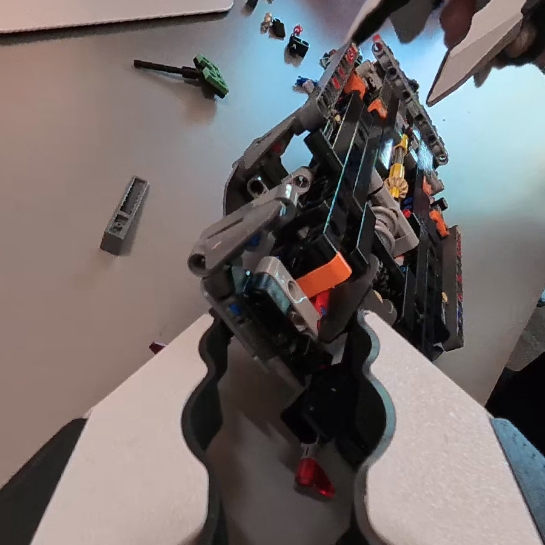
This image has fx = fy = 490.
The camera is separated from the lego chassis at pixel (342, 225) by 165 mm.
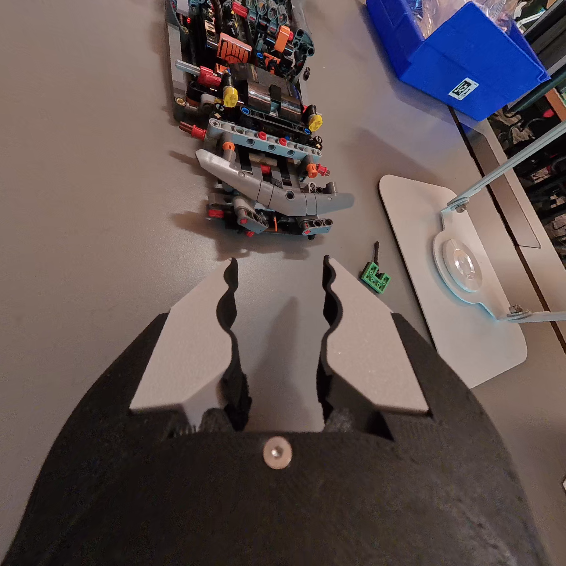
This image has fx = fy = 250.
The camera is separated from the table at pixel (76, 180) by 133 mm.
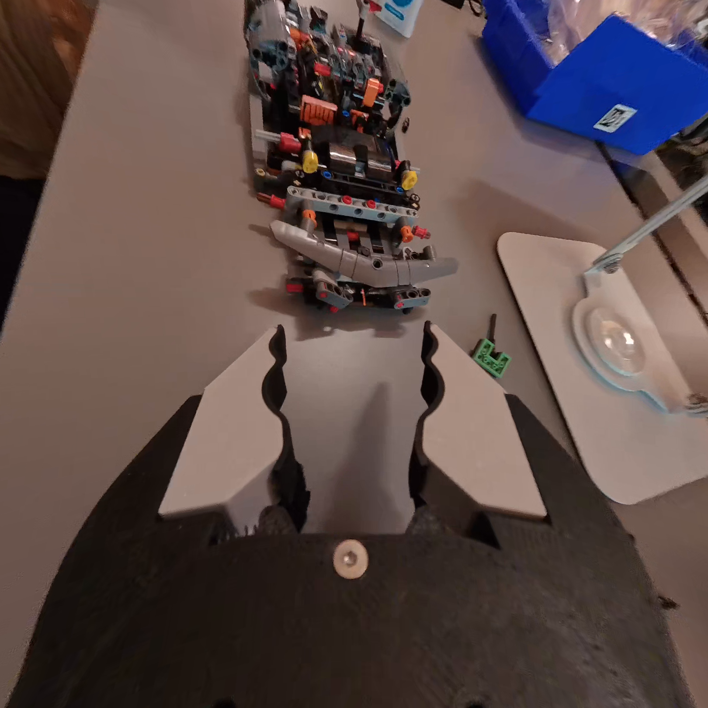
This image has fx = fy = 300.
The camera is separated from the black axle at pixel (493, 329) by 215 mm.
